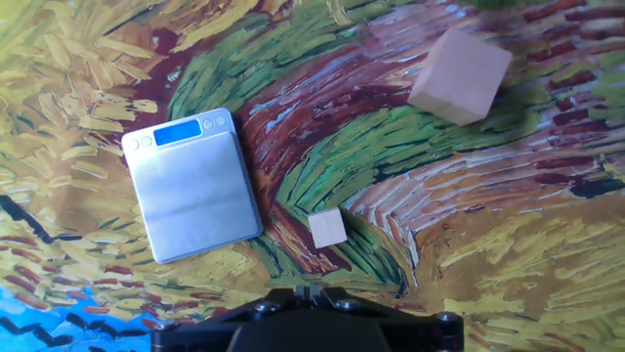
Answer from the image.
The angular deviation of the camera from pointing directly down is 0 deg.
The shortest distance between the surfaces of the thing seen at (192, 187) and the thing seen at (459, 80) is 0.162m.
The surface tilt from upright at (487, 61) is 86 deg.
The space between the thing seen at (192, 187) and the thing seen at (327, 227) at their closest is 0.045m.
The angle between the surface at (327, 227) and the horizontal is 1 deg.
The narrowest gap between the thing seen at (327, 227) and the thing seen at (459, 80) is 0.118m.
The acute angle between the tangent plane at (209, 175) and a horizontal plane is 2 deg.
